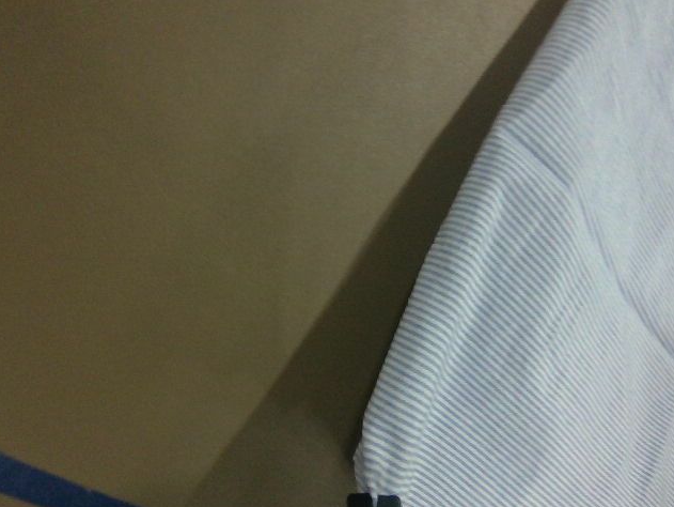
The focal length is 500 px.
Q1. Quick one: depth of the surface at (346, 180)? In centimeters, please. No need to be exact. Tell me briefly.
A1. Maybe 18 cm.

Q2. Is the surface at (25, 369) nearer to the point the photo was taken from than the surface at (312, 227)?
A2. Yes.

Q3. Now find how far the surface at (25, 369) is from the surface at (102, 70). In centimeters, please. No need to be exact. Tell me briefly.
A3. 9 cm or so.

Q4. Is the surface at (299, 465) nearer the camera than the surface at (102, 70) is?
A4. No.

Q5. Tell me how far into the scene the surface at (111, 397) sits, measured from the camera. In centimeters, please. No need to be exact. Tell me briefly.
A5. About 15 cm.

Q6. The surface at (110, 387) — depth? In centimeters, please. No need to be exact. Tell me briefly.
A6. Roughly 15 cm.

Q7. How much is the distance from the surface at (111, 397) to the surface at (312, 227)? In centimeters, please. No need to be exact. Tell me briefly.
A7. About 8 cm, straight-line.

